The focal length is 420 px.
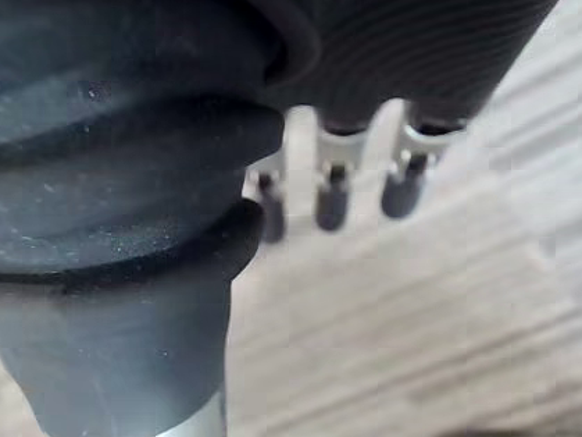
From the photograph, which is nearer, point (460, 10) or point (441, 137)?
point (460, 10)

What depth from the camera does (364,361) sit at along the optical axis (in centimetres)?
53.5

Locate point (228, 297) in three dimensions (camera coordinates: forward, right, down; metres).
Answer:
(0.083, -0.013, 0.016)

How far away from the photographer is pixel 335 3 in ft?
0.230

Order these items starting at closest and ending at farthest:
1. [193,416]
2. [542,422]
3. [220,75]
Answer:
1. [220,75]
2. [193,416]
3. [542,422]

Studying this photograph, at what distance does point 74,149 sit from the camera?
0.057 metres

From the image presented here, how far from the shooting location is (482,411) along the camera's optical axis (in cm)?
47.5

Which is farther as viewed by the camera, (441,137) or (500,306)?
(500,306)

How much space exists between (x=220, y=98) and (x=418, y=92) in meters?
0.052

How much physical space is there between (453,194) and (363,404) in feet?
0.970

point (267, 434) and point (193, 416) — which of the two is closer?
point (193, 416)

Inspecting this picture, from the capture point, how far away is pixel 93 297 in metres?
0.067

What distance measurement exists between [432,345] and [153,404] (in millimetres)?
492

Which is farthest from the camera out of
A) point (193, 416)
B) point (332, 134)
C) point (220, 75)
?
point (332, 134)

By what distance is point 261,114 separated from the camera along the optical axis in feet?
0.236

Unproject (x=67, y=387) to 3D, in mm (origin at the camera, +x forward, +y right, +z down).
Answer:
(78, -43, 33)

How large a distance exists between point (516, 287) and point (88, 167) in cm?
54.3

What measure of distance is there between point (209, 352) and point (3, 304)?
0.038 meters

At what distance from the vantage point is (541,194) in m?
0.525

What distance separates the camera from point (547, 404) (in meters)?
0.457

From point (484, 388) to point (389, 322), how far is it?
130 millimetres

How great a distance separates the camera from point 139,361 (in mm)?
75

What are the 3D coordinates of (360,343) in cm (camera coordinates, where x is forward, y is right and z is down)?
(54.4, 9.2, 16.5)
